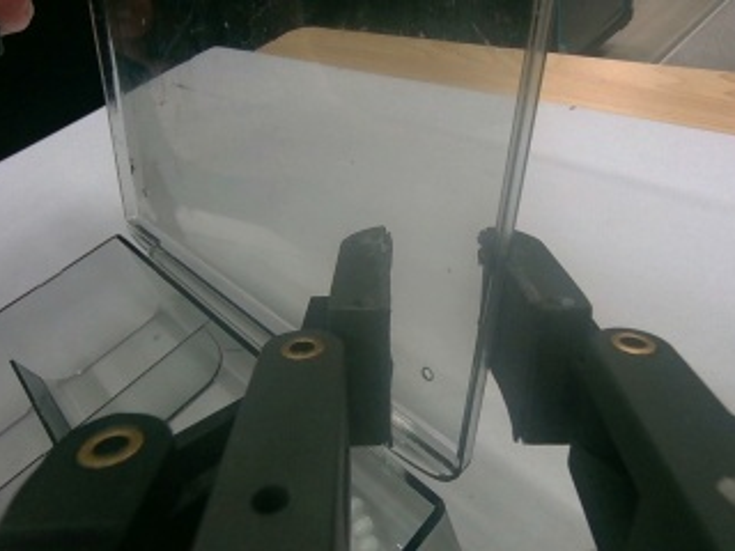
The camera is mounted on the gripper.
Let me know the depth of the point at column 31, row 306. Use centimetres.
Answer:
20.0 centimetres
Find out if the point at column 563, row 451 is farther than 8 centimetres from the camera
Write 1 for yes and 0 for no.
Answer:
1
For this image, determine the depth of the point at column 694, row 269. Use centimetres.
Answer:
17.6 centimetres
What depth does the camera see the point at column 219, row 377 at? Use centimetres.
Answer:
20.2 centimetres
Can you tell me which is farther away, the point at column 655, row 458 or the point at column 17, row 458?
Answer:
the point at column 17, row 458
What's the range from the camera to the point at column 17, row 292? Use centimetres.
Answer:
29.0 centimetres
